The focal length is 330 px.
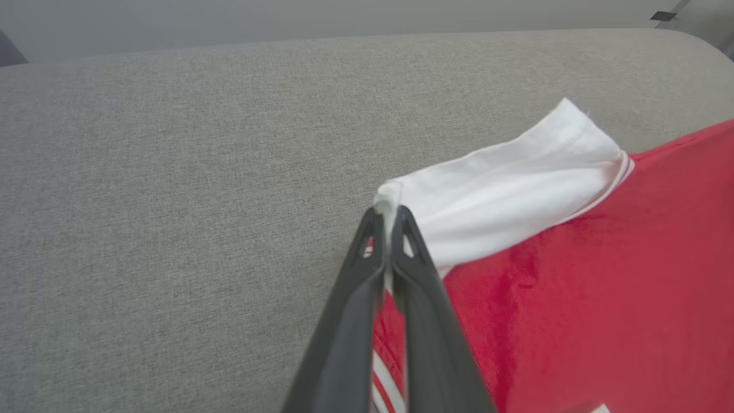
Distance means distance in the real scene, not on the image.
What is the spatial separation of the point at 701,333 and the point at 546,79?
0.251 metres

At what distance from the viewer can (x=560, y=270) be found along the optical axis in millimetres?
220

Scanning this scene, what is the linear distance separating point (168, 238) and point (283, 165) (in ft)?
0.273

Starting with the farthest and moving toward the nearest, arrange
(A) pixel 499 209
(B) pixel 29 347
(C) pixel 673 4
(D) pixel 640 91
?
(C) pixel 673 4 → (D) pixel 640 91 → (B) pixel 29 347 → (A) pixel 499 209

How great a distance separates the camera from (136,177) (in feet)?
0.686

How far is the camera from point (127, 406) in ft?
0.523

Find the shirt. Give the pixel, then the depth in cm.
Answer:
(617, 298), 21.9 cm

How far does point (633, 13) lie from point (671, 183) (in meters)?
0.551

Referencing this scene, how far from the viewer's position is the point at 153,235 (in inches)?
7.65

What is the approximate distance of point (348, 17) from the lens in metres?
0.500

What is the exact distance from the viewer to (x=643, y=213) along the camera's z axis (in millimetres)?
257

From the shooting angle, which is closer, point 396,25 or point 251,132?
point 251,132

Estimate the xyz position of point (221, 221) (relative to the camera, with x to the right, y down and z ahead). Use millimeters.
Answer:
(-90, 9, 203)

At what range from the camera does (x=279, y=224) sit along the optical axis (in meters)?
0.207

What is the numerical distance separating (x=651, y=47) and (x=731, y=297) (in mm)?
350

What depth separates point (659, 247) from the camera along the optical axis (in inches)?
9.62

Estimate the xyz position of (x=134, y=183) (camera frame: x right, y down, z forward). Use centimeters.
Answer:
(-14.9, -1.5, 20.7)

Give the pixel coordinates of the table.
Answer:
(150, 198)

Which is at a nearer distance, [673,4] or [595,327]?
[595,327]
